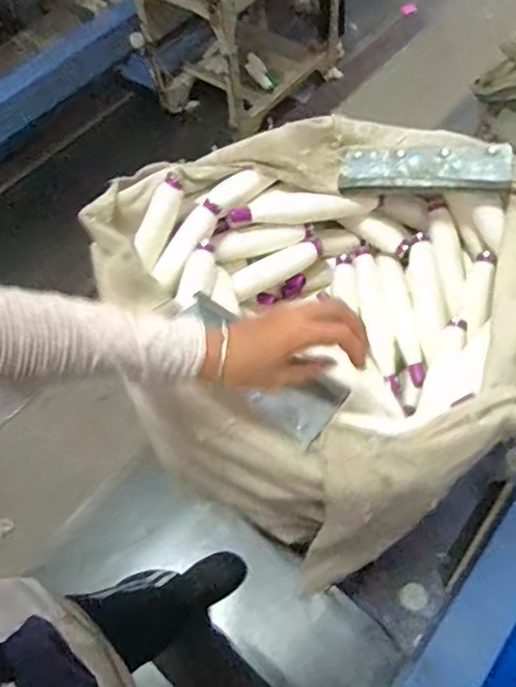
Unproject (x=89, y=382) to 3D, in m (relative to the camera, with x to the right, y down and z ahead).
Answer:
(-0.448, 0.103, 1.433)

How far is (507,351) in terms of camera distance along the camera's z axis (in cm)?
52.1

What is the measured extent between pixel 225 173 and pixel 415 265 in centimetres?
26.7

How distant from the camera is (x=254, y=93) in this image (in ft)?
5.906

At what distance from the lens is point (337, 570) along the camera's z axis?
27.83 inches

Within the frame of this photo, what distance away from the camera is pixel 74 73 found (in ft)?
5.792

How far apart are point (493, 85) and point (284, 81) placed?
29.03 inches

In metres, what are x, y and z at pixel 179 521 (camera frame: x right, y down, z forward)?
(-0.185, 0.418, 1.265)

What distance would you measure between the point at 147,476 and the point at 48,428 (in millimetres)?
330

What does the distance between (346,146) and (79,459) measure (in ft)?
3.447

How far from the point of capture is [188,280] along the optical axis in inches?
24.15

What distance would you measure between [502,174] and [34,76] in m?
1.636

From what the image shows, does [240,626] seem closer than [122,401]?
Yes

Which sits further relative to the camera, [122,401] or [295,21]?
[295,21]

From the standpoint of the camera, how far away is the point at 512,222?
24.14 inches

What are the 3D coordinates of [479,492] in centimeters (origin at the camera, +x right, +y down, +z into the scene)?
(48.8, 32.8, 118.6)

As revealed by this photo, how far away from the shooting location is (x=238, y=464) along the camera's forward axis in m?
0.542

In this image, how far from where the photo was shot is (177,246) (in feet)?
2.066

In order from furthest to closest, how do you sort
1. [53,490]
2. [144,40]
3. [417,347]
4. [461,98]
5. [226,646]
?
1. [461,98]
2. [144,40]
3. [53,490]
4. [226,646]
5. [417,347]

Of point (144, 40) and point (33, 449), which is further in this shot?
point (144, 40)

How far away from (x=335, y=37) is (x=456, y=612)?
179.7cm

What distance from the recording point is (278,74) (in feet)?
5.889

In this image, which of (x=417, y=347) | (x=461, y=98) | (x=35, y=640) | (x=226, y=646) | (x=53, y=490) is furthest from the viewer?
(x=461, y=98)
